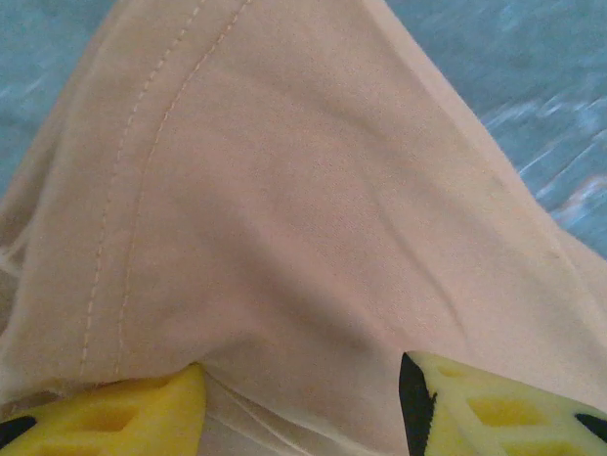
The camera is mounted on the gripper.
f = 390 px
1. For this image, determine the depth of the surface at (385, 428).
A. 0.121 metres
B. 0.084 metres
A. 0.121 metres
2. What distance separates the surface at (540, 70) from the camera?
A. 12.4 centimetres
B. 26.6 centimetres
A. 12.4 centimetres
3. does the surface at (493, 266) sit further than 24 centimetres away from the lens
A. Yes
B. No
B. No
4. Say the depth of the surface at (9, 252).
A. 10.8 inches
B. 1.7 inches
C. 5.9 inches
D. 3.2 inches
D. 3.2 inches
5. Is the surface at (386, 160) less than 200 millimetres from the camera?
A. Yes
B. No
A. Yes
